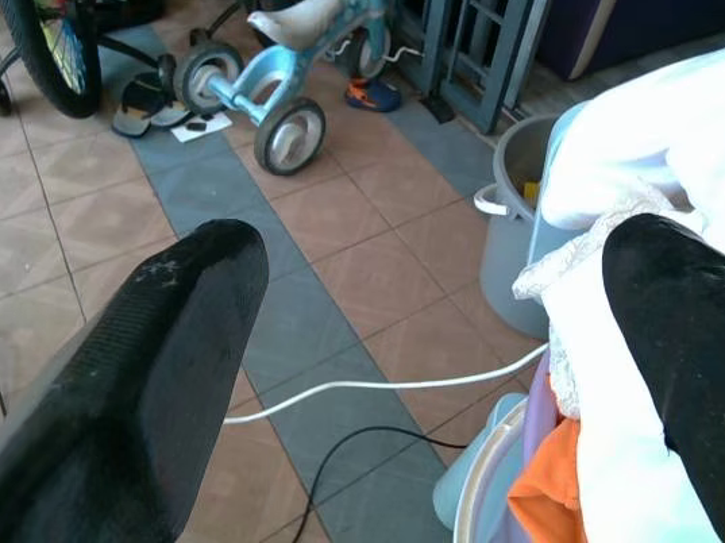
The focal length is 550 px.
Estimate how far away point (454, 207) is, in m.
1.146
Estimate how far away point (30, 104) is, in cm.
122.7
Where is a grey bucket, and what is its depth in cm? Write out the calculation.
Pixel: (521, 151)
Edge pixels: (508, 323), (516, 125)
Size in pixels = √((516 − 508)² + (323 − 125)²) = 198 px
Physical size ≈ 34.7 cm
Distance = focal length × physical size ÷ size in pixels = 550 × 34.7 ÷ 198 = 96.4 cm
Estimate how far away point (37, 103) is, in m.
1.233
